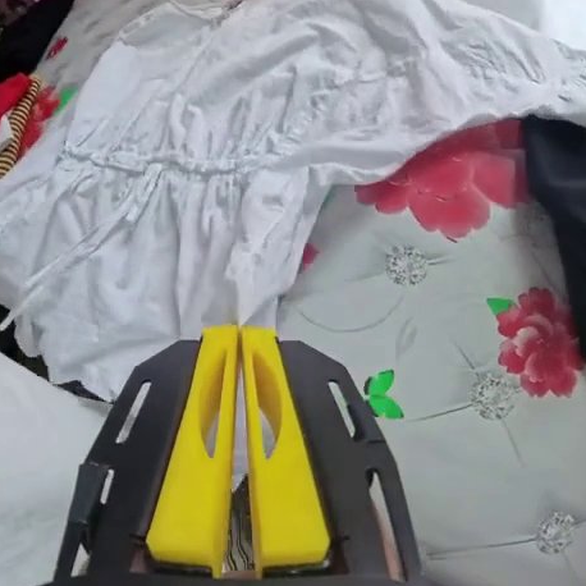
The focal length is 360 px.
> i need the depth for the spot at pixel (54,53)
around 75.2 centimetres
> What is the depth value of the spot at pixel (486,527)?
around 23.8 centimetres
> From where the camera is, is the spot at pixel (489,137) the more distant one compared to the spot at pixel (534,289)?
yep
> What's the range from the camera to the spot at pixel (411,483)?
around 26.6 centimetres
